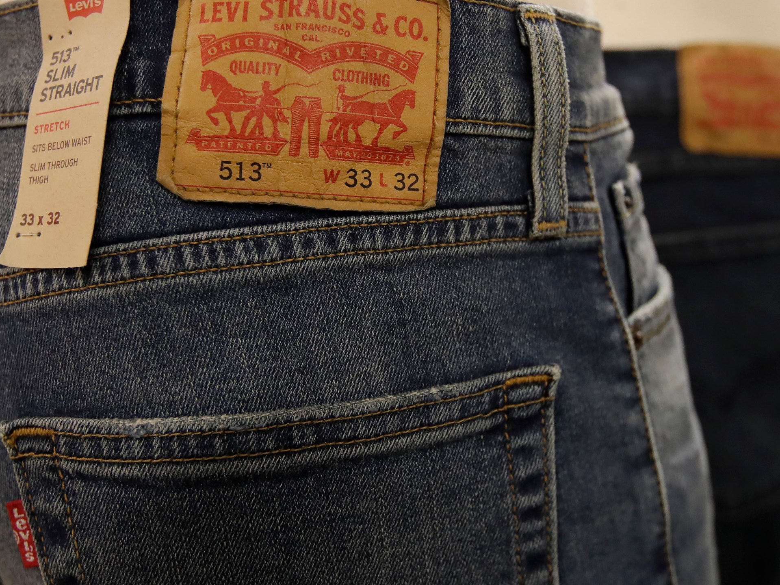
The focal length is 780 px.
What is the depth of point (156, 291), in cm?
22.2
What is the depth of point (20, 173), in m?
0.240
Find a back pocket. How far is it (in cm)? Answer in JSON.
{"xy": [302, 491], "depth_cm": 22.7}
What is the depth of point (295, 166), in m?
0.228
